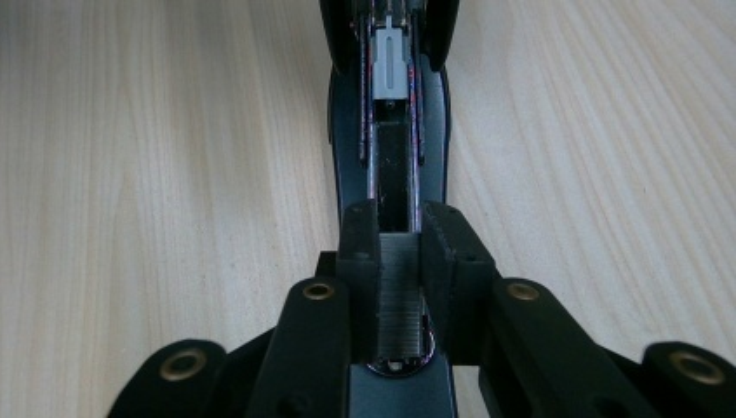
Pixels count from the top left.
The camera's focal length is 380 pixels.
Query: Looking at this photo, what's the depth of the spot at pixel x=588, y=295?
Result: Around 150 mm.
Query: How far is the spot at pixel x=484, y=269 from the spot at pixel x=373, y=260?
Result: It's about 22 mm.
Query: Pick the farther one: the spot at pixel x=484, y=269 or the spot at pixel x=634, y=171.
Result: The spot at pixel x=634, y=171, it's more distant.
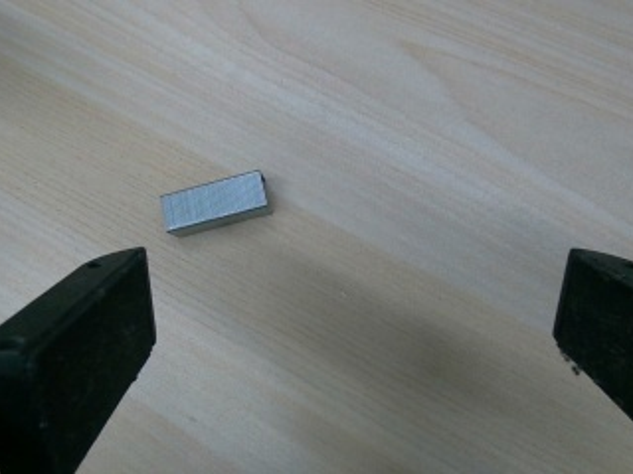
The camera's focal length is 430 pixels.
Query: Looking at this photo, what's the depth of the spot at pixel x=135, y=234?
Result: Around 147 mm.
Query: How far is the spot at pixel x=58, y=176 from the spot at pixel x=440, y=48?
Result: It's about 144 mm.
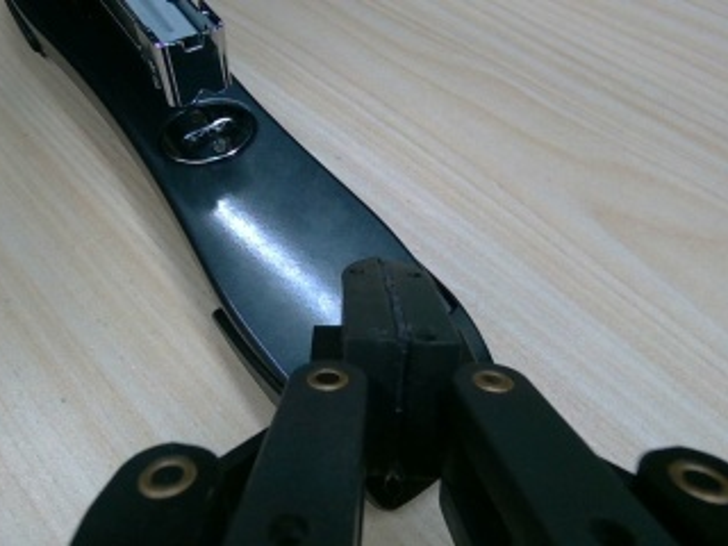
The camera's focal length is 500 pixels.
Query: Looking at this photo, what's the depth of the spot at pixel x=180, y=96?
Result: Around 129 mm.
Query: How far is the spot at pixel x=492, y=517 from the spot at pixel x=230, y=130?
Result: It's about 118 mm.
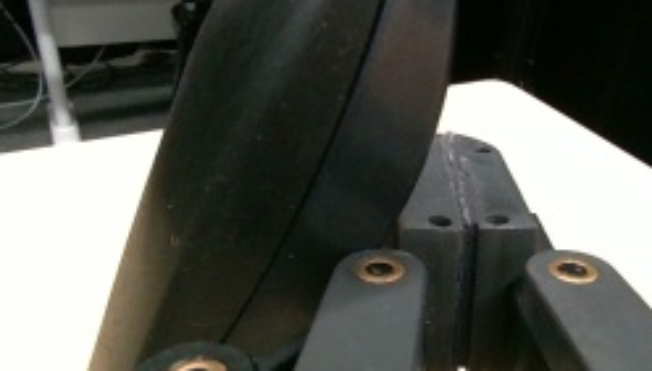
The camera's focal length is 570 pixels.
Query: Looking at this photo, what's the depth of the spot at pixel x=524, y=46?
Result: Around 1366 mm.
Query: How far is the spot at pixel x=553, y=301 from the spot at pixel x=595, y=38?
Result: It's about 1343 mm.
